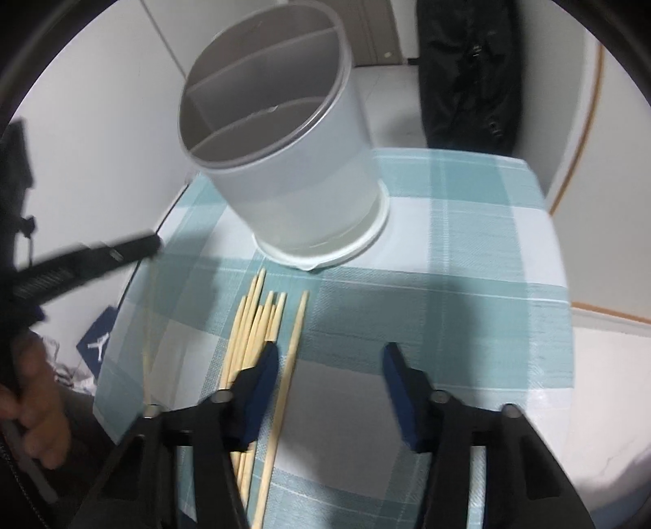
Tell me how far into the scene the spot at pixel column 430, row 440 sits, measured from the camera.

Roughly 6.2 cm from the viewpoint.

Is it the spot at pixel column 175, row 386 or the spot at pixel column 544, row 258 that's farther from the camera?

The spot at pixel column 175, row 386 lies farther out.

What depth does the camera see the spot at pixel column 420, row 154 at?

The camera is 22.2 cm from the spot at pixel column 420, row 154.

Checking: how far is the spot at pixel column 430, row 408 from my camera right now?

It's 7.2 cm away.

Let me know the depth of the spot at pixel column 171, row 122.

The camera is 83.5 cm from the spot at pixel column 171, row 122.

